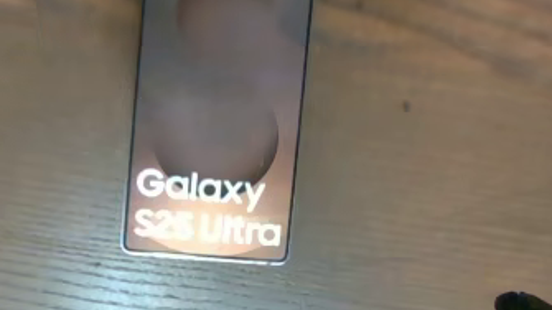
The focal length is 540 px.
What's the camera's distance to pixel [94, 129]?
Roughly 0.244 m from the viewpoint.

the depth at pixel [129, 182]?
0.239 m, roughly.

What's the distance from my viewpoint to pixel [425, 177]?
Looks like 0.268 m.

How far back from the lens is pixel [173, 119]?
It's 0.240 m away.

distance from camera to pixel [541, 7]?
The camera is 0.268 m from pixel [541, 7].

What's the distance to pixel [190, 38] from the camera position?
Depth: 0.239 m.

